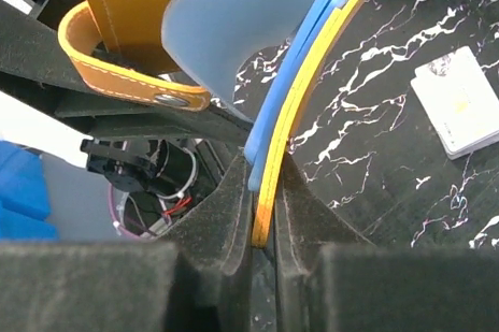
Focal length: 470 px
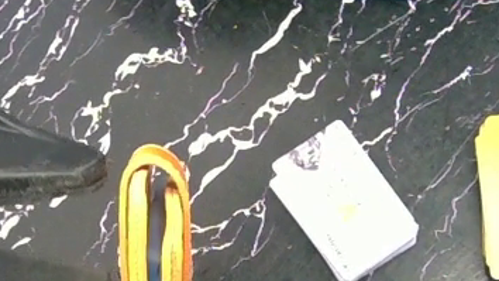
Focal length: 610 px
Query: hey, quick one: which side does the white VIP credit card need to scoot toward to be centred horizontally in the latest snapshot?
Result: left
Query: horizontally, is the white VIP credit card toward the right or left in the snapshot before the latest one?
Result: right
